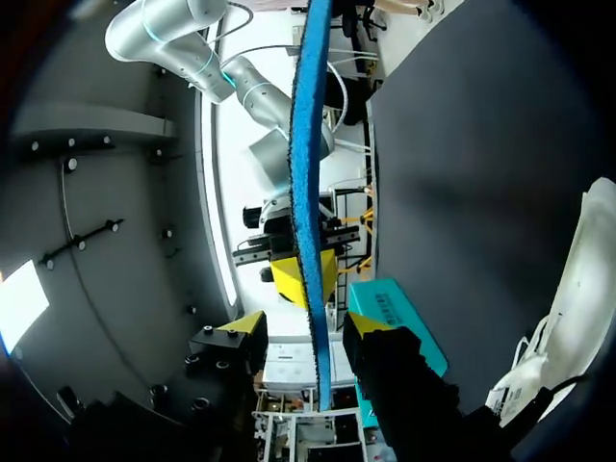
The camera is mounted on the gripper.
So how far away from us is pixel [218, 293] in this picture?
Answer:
The depth is 3237 mm.
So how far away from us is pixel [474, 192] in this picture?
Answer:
The depth is 245 mm.
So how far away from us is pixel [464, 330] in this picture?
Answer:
The depth is 262 mm.
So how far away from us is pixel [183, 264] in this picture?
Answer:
The depth is 2978 mm.
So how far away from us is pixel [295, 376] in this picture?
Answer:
The depth is 2449 mm.
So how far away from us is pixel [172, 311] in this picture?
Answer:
The depth is 2549 mm.
